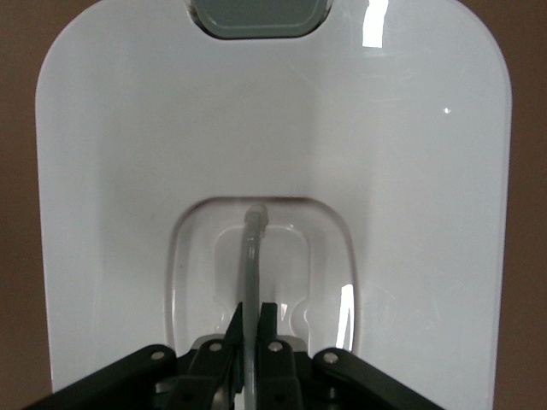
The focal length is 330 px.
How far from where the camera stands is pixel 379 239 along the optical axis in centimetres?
16.0

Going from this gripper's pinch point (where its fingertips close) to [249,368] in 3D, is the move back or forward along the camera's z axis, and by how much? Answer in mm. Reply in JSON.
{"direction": "back", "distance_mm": 32}

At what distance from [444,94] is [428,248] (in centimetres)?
7.2

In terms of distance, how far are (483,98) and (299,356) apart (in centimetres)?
13.8

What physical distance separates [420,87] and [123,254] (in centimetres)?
16.5

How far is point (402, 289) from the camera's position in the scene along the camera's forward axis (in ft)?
0.530

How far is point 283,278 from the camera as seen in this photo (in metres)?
0.166

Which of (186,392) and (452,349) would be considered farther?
(452,349)

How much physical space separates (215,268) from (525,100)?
0.176m

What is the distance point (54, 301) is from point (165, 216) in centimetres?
7.5

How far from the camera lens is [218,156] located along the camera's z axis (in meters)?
0.161

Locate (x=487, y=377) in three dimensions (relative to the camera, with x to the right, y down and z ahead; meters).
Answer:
(0.108, 0.087, 0.169)

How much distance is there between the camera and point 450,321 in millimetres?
163

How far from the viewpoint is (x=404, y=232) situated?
15.9 centimetres

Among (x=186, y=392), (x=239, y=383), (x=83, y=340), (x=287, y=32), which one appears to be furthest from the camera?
(x=83, y=340)

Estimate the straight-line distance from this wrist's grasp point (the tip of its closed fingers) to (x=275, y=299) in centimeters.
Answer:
1.9

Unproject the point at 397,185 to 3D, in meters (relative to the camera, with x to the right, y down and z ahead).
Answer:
(0.057, -0.011, 0.156)

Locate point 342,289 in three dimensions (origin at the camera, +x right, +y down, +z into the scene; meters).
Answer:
(0.033, 0.040, 0.164)

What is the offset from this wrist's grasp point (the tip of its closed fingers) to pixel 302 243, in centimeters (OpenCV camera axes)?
(2.4, -4.5, -0.1)

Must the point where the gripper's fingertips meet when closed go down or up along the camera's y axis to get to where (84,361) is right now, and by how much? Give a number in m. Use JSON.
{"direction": "down", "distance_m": 0.019}

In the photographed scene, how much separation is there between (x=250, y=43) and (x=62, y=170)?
111 mm

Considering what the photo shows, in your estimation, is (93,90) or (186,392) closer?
(186,392)

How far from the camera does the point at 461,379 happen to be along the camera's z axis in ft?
0.552

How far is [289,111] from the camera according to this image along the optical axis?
15.6 centimetres

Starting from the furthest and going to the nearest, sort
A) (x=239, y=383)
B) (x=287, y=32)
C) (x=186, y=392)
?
(x=287, y=32), (x=239, y=383), (x=186, y=392)

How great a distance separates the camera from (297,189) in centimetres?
16.0

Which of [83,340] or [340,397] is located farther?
[83,340]
